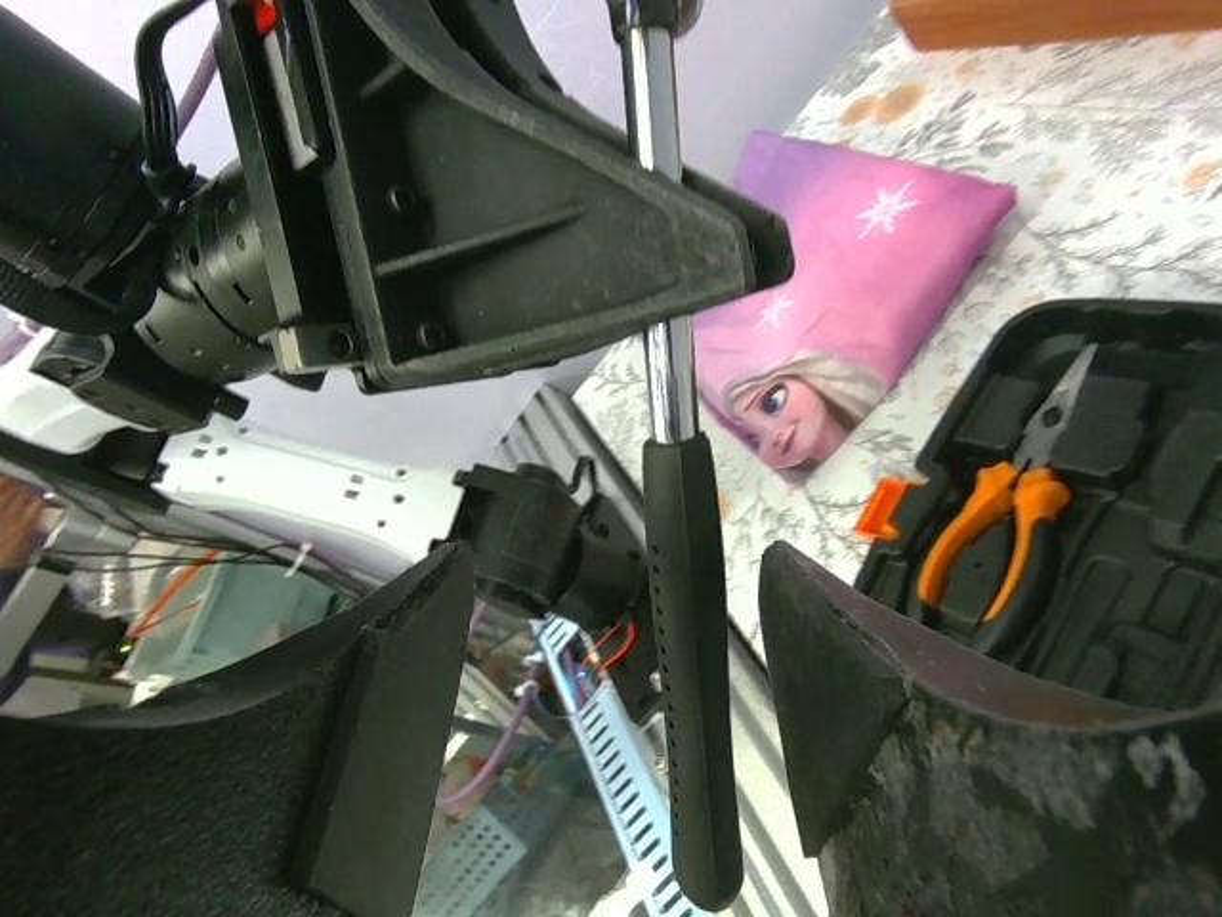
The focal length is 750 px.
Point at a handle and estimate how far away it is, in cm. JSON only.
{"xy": [680, 482], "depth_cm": 14.8}
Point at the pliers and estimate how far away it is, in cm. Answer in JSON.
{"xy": [1020, 486], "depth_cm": 34.7}
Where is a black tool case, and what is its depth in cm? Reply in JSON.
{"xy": [1127, 631], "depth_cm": 29.6}
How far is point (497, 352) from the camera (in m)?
0.152
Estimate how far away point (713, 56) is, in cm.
67.1
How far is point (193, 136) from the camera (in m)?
0.551
